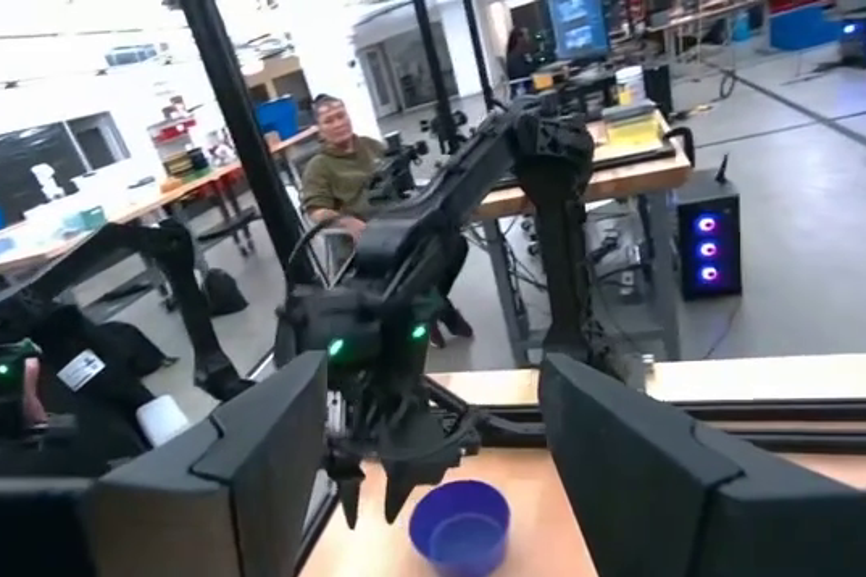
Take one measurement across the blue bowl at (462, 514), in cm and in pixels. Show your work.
Real span ≈ 11.4 cm
Edges: (410, 530), (507, 530)
Span in pixels = 507 - 410 = 97 px
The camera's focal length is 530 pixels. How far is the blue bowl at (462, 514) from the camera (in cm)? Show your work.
Distance = focal length · real span / span in pixels = 530 · 11.4 / 97 = 62.3 cm
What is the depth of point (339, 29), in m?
4.937
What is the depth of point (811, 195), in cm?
298.6
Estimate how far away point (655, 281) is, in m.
1.971
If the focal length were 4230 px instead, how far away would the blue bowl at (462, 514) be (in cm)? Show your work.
Distance = focal length · real span / span in pixels = 4230 · 11.4 / 97 = 497.1 cm
